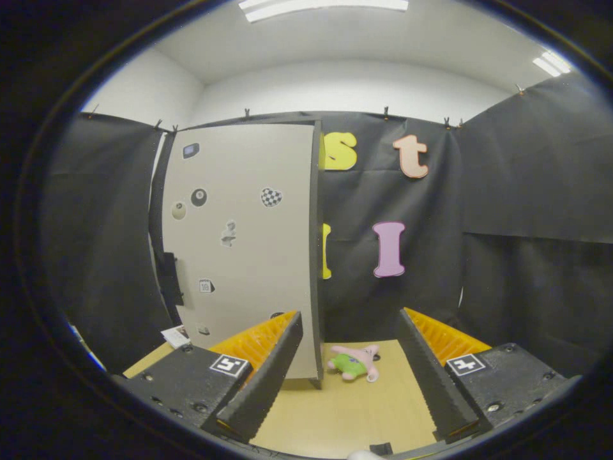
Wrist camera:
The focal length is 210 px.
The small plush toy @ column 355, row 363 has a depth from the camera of 24.5 inches.
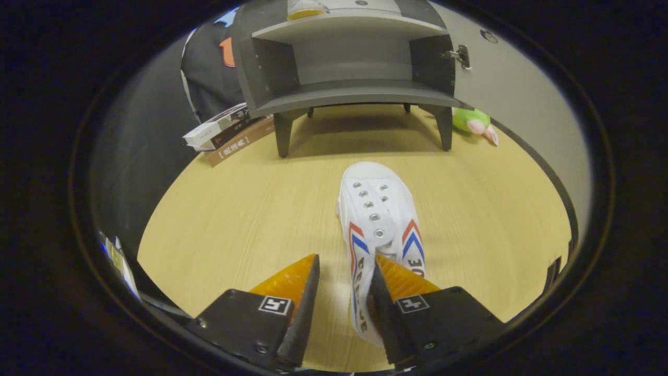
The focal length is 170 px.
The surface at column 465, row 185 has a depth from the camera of 9.3 inches.
